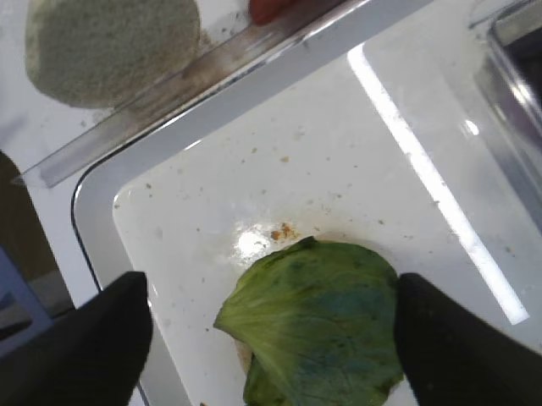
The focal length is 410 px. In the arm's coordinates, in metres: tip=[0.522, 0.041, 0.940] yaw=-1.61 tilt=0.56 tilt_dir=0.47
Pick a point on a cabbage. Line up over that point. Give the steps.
Cabbage: at (311, 308)
Going straight down, the gripper lands at: (323, 274)
Error right in the image ≈ -0.005 m
Error up in the image ≈ -0.015 m
Image right, in the arm's axes = (cos(yaw), sin(yaw)) = (cos(-1.61), sin(-1.61)) = (-0.039, -0.999)
Image up, in the arm's axes = (-sin(yaw), cos(yaw)) = (0.999, -0.039)
Move = error right · image right + error up · image up = -0.005 · (-0.039, -0.999) + (-0.015) · (0.999, -0.039) = (-0.015, 0.006) m
New position = tip + move = (0.522, 0.041) + (-0.015, 0.006) = (0.507, 0.047) m
Distance to move = √((-0.015)² + 0.006²) = 0.016 m
Lined up before the move (within 0.02 m)? 0.016 < 0.02, so yes
